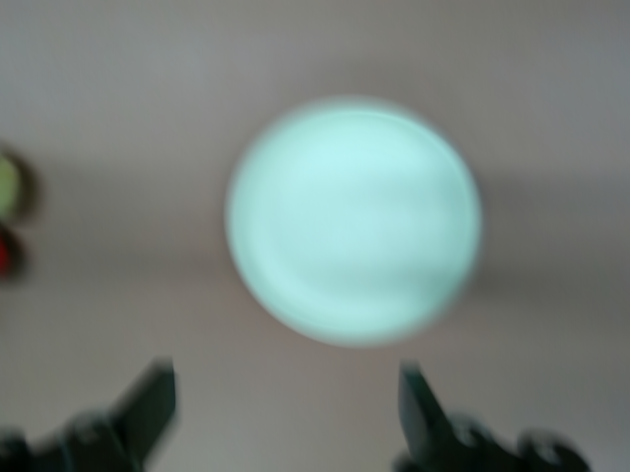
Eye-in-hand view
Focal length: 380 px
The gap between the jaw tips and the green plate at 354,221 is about 8.7 inches.
